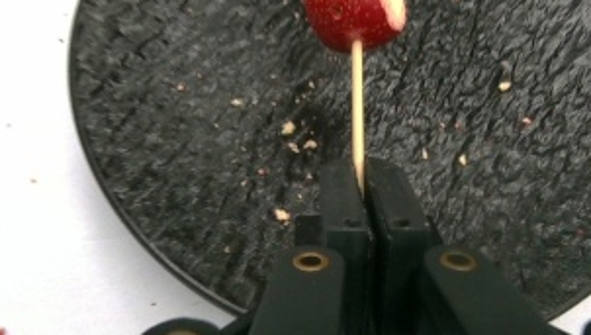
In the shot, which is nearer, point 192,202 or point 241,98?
point 192,202

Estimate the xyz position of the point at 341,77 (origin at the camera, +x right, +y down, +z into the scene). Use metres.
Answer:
(0.017, -0.033, 0.156)

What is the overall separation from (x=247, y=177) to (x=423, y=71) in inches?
3.12

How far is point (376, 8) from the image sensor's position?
98mm

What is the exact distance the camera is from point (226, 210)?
5.05 inches

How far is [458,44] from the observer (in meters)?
0.165

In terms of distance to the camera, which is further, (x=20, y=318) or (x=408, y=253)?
(x=20, y=318)

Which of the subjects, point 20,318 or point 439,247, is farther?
point 20,318

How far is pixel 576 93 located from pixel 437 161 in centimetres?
6.2

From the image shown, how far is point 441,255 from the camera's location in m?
0.072

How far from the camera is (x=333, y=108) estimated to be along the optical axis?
151 millimetres

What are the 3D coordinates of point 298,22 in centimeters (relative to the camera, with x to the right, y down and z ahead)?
(0.1, -5.6, 16.4)

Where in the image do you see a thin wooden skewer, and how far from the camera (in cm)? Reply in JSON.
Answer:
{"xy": [355, 110], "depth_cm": 10.7}

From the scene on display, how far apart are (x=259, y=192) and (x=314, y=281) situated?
0.069 metres

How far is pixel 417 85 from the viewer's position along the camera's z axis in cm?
15.8

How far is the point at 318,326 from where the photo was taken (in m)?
0.057

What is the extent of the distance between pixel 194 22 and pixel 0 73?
7.4cm

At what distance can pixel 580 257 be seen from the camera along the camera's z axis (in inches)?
4.90
